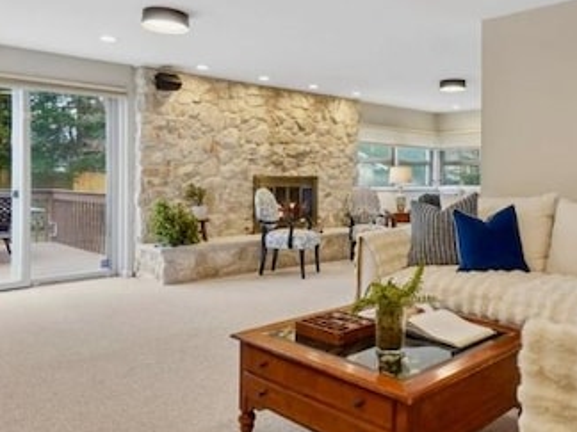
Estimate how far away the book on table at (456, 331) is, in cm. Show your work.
Endpoints: (406, 323), (495, 332)
Real size ≈ 36.2 cm
Size in the image = √((495 − 406)² + (332 − 323)²) = 89 px
Focal length ≈ 550 px
Depth = focal length × real size / size in the image = 550 × 36.2 / 89 = 223.7 cm
